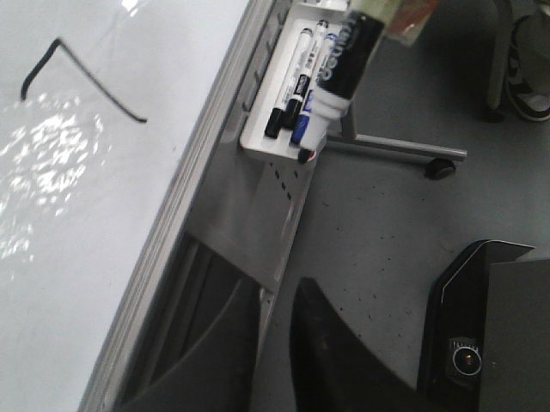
**Need the camera-distance difference: the point at (498, 149) minus the point at (170, 176).**
Roughly 0.794 metres

**how far between the point at (347, 187) and the point at (527, 184)**
Roughly 0.425 metres

**Farther one, the point at (527, 184) or the point at (73, 101)?**
The point at (527, 184)

**Can you tell if the point at (347, 187) is more than 2.6 metres away from the camera?**
Nope

**What's the camera depth reading for the point at (499, 318)?**
Roughly 0.709 metres

**Range to the point at (145, 80)?**
Roughly 0.276 metres

**Give the 3D distance separating the point at (73, 101) and the point at (499, 318).**
Roughly 0.722 metres

